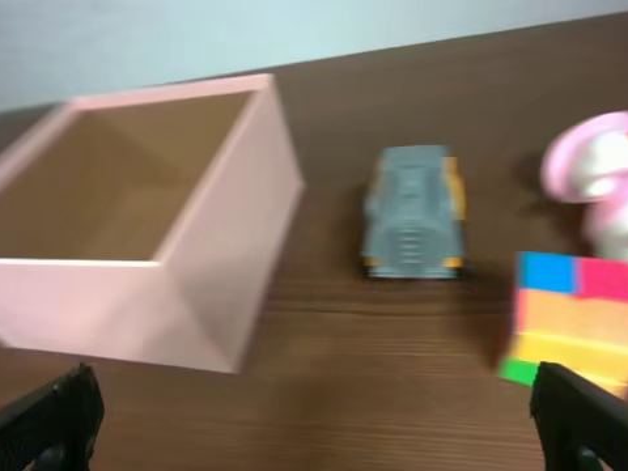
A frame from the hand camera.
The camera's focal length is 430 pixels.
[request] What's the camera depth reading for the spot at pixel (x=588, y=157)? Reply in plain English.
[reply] The spot at pixel (x=588, y=157) lies at roughly 27.5 centimeters from the camera.
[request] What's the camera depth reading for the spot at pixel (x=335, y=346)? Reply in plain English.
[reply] The spot at pixel (x=335, y=346) lies at roughly 25.8 centimeters from the camera.
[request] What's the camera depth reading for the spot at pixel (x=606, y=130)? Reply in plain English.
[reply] The spot at pixel (x=606, y=130) lies at roughly 27.5 centimeters from the camera.
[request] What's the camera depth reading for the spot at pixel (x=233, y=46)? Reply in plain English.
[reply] The spot at pixel (x=233, y=46) lies at roughly 58.3 centimeters from the camera.
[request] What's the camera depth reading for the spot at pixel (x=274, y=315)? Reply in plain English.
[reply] The spot at pixel (x=274, y=315) lies at roughly 28.4 centimeters from the camera.
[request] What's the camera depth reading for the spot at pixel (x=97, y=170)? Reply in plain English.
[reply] The spot at pixel (x=97, y=170) lies at roughly 38.3 centimeters from the camera.
